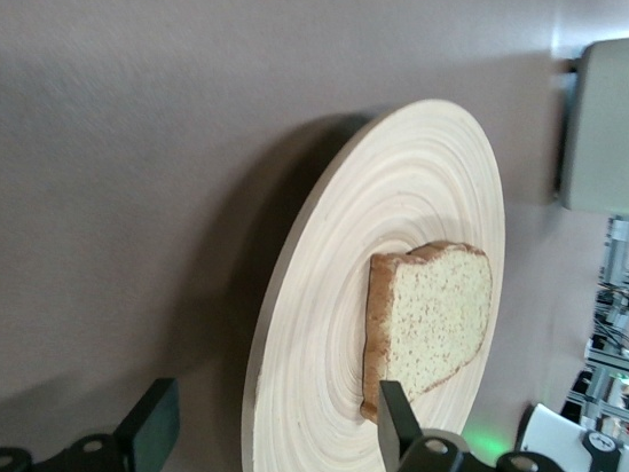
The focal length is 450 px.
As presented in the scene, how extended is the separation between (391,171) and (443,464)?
0.613 ft

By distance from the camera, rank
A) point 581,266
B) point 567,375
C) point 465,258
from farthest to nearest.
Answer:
point 567,375 → point 581,266 → point 465,258

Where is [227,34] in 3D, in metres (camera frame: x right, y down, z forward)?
(-0.038, -0.088, 0.196)

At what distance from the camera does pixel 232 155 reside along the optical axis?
0.208 meters

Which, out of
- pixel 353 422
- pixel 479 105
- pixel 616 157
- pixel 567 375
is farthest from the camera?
pixel 567 375

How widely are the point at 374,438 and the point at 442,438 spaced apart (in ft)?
0.738

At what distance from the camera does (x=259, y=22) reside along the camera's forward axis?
20.8 centimetres

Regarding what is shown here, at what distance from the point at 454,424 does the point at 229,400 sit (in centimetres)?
25.4

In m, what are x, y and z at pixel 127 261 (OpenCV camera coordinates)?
(-0.075, 0.010, 0.176)

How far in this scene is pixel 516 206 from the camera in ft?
1.835

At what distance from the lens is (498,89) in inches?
17.73

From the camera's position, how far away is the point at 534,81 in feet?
1.751

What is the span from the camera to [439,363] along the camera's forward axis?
33.7cm

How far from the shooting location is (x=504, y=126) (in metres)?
0.480

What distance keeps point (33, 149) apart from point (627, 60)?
0.717 metres

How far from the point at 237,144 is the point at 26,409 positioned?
136 mm

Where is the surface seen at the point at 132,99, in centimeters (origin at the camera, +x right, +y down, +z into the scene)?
(-6.9, -5.2, 16.7)

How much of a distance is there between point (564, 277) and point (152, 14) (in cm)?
92.2

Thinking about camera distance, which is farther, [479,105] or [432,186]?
[479,105]

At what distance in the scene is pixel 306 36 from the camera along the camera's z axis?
23.3 centimetres

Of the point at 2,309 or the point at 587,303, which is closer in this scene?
the point at 2,309

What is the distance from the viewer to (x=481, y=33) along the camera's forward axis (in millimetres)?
397

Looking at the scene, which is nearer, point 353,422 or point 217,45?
point 217,45
